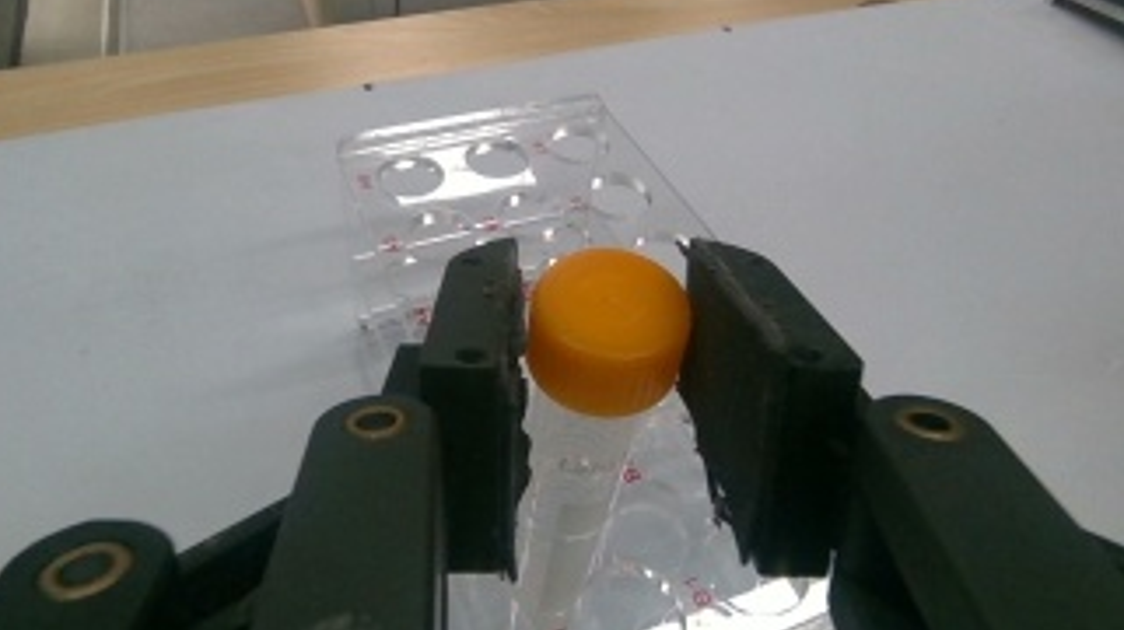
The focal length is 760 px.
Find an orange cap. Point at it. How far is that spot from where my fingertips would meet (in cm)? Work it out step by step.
Where the fingertips would meet: at (591, 307), depth ≈ 11.2 cm
Orange cap: at (611, 306), depth ≈ 8.7 cm
Forward = object depth − fingertip depth = 8.7 − 11.2 = -2.5 cm
Right of the fingertips ≈ 0.0 cm
Down from the fingertips ≈ -0.1 cm
Total distance = √(forward² + right² + down²) = √((-2.5)² + 0.0² + (-0.1)²) = 2.5 cm
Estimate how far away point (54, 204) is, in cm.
28.6
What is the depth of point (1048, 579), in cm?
5.2
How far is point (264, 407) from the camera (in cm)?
22.8
